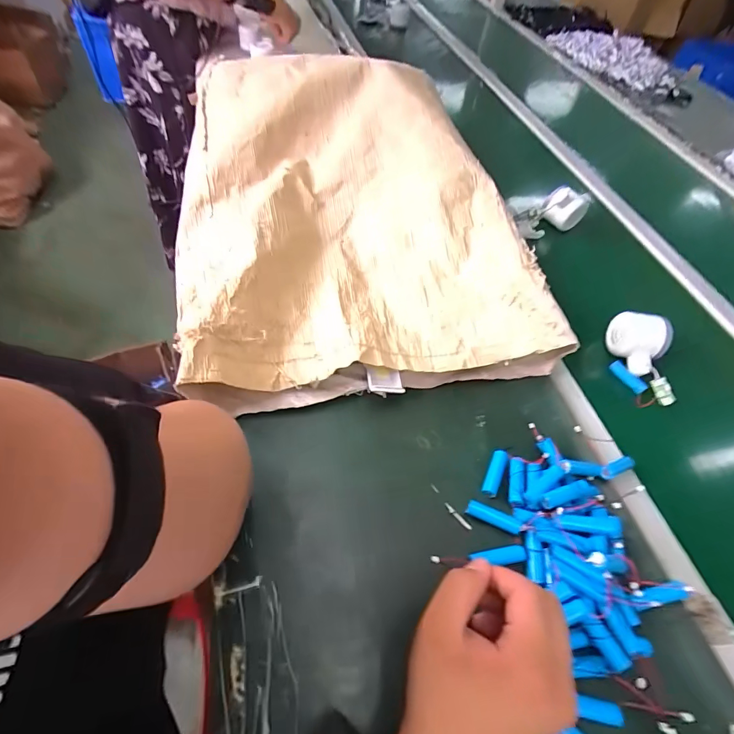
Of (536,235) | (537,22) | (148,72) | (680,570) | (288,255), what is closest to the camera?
(680,570)

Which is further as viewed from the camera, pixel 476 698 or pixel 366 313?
pixel 366 313

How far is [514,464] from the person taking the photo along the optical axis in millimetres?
406

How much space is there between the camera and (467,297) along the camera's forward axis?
1.639ft

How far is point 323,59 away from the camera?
0.656 metres

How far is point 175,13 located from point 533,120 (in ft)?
6.982

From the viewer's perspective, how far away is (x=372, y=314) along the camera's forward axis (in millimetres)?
472

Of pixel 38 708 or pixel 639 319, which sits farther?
pixel 639 319

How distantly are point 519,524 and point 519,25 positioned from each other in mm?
2013

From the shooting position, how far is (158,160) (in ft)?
3.529

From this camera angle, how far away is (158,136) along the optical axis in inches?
40.40

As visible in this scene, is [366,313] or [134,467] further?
[366,313]

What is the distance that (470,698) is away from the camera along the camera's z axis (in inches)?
8.96

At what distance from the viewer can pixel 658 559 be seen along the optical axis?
37.5 cm

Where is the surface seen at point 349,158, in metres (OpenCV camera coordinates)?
(-0.027, -0.322, 0.610)

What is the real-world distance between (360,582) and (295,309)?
0.297 meters

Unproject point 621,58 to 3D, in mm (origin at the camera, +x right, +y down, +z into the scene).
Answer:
(782, -948, 1215)

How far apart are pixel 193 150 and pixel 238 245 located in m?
0.231

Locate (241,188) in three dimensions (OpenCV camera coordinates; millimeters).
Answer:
(-172, -245, 543)

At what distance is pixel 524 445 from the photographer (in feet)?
1.429

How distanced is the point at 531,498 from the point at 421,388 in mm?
164

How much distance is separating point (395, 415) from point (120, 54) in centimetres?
106.8

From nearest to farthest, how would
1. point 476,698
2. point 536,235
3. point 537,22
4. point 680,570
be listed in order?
point 476,698, point 680,570, point 536,235, point 537,22
